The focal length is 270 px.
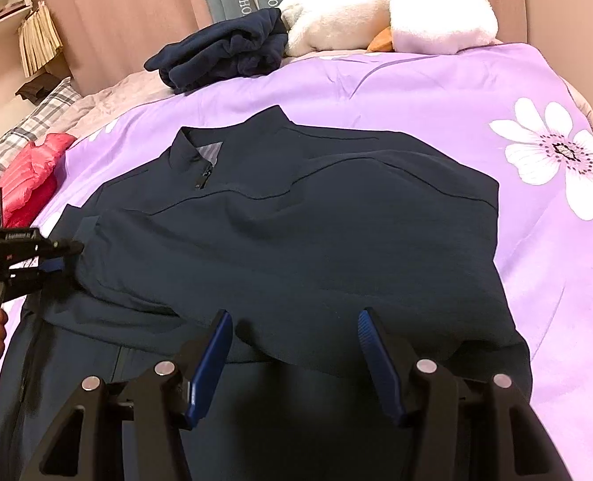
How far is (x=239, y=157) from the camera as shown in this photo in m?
0.314

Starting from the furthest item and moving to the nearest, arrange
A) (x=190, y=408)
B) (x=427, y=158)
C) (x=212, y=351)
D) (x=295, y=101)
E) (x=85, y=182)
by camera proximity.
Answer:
(x=85, y=182), (x=295, y=101), (x=427, y=158), (x=212, y=351), (x=190, y=408)

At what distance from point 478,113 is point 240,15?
3.486 ft

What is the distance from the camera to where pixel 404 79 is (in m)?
0.355

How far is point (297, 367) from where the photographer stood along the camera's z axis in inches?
5.47

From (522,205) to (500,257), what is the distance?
7.4 cm

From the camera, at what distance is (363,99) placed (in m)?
0.372

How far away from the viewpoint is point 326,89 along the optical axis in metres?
0.392

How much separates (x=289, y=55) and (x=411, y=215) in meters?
0.503

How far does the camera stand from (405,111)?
0.332 metres

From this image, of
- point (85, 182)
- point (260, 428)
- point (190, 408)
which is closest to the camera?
point (190, 408)

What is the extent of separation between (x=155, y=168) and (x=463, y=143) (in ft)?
1.368

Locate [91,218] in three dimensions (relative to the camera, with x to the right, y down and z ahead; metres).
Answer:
(-0.266, -0.030, 0.280)

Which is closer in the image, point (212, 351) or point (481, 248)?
point (212, 351)

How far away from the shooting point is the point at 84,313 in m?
0.202

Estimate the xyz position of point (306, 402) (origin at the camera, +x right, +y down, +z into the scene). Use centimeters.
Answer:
(0.5, 8.6, 12.5)

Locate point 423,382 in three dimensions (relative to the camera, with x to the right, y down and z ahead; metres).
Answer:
(0.037, 0.041, 0.065)

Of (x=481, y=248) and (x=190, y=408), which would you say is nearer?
(x=190, y=408)

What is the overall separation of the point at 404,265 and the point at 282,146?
0.700 ft

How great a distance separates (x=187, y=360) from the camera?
0.078 meters

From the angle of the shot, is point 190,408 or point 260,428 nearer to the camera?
point 190,408

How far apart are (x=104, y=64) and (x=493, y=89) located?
1.720m

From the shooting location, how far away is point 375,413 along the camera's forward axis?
0.113 meters
